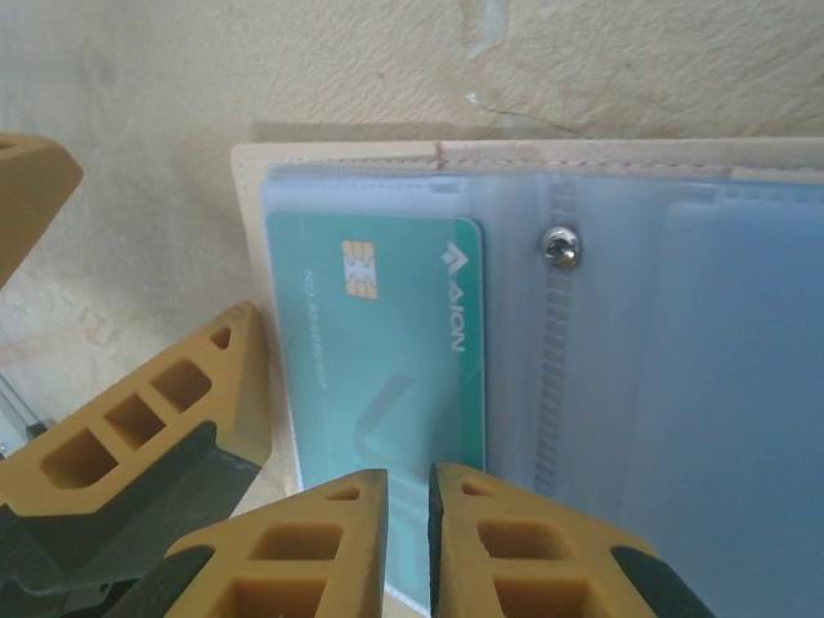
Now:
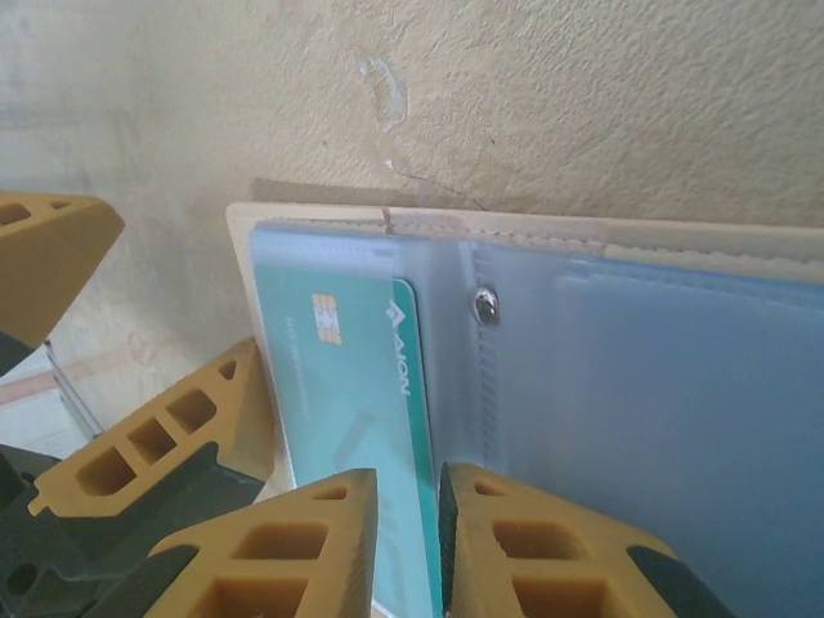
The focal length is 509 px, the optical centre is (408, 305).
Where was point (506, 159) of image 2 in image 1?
[645, 86]
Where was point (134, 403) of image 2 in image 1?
[84, 389]
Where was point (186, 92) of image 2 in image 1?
[184, 19]
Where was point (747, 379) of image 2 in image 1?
out of view
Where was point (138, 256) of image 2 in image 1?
[101, 221]
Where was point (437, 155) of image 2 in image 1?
[543, 84]
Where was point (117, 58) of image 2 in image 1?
out of view
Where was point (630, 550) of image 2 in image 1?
on the gripper
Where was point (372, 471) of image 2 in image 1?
moved
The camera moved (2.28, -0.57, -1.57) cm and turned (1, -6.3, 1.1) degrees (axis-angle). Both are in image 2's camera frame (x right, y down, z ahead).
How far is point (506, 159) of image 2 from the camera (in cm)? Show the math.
Same point in image 1: (645, 86)
Lens distortion: small
Without the rotation = (645, 86) rotated by (-1, 6.3, -1.1) degrees = (710, 78)
Disparity in x = 710 − 506 = 204 px
Pixels from centre = 710 − 408 = 302 px
Depth = (focal length × move right − pixels from centre × move ahead) ÷ disparity = (509 × 2.28 − 302 × (-1.57)) ÷ 204 = (1160.52 − (-474.14)) ÷ 204 = 1634.66 ÷ 204 = 8.0 cm
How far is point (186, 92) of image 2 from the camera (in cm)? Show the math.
Same point in image 1: (184, 19)
Lens distortion: small
Without the rotation = (184, 19) rotated by (-1, 6.3, -1.1) degrees = (245, 46)
Disparity in x = 245 − 186 = 59 px
Pixels from centre = 245 − 408 = -163 px
Depth = (focal length × move right − pixels from centre × move ahead) ÷ disparity = (509 × 2.28 − (-163) × (-1.57)) ÷ 59 = (1160.52 − 255.91) ÷ 59 = 904.61 ÷ 59 = 15.3 cm
